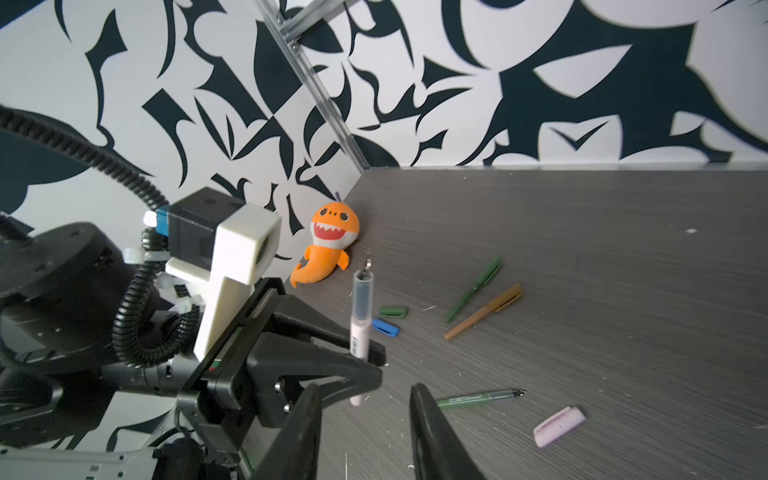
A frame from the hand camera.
Input: In a left-right flipped copy of this image, is the gripper to the left or right of the cap at (559,426)?
Output: Right
Input: If the cap at (559,426) gets towed away from the middle of the image, which side goes last, left or right?
Output: Left
